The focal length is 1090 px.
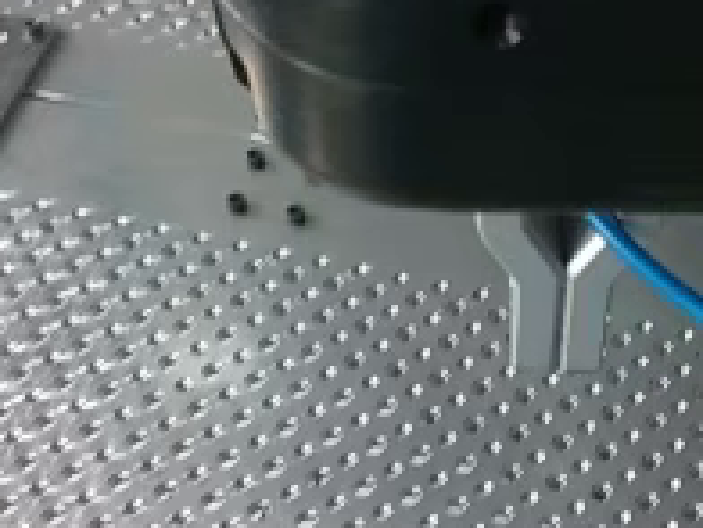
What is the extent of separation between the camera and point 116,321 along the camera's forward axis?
516 millimetres

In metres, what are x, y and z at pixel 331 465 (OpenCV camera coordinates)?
(-0.008, 0.086, 0.470)

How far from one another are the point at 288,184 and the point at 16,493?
196mm

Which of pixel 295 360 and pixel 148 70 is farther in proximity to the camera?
pixel 148 70

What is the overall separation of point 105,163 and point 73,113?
1.61 inches

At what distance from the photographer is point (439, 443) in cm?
47.5

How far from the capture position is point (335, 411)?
1.590 feet

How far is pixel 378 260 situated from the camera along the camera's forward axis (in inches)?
20.98

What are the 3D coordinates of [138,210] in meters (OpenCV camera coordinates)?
(-0.104, -0.026, 0.554)

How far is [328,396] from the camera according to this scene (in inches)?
19.28

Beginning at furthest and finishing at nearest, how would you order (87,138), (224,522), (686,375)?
(87,138), (686,375), (224,522)

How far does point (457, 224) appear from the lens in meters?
0.546

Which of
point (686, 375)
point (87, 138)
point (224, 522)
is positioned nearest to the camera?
point (224, 522)

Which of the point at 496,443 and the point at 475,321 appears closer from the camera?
the point at 496,443

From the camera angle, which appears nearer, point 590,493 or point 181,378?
point 590,493

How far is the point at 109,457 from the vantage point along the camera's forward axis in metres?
0.477

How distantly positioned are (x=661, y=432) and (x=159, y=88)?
32.1 cm

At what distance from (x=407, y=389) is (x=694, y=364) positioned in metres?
0.135

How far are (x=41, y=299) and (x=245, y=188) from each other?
11.1 centimetres

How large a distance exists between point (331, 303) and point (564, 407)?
120 millimetres

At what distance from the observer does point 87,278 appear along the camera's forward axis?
53.1 cm

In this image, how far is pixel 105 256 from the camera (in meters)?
0.538

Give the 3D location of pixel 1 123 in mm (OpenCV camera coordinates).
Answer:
(-178, -71, 588)
